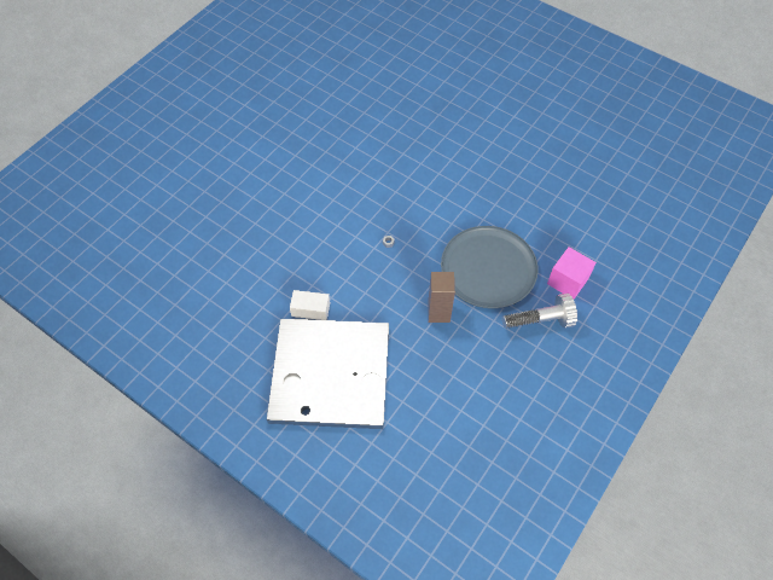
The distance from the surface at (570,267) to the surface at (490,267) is 11.8 centimetres.
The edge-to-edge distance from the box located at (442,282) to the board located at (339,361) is 5.7 centimetres.
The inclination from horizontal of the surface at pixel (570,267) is 0 deg.
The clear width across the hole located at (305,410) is 1.4 centimetres.
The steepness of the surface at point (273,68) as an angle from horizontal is 0 deg.
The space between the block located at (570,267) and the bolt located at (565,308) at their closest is 1.6 centimetres.
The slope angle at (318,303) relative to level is 1 deg.
